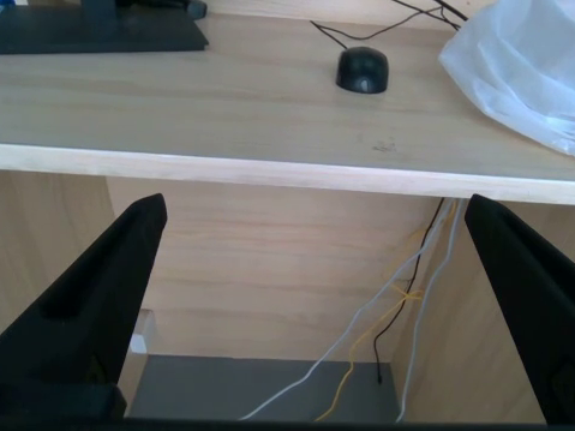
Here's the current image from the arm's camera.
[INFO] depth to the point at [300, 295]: 40 inches
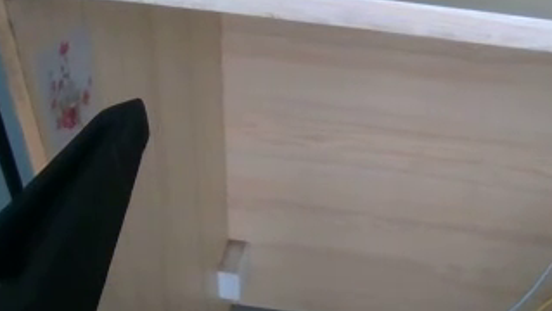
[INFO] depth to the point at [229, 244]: 43 inches
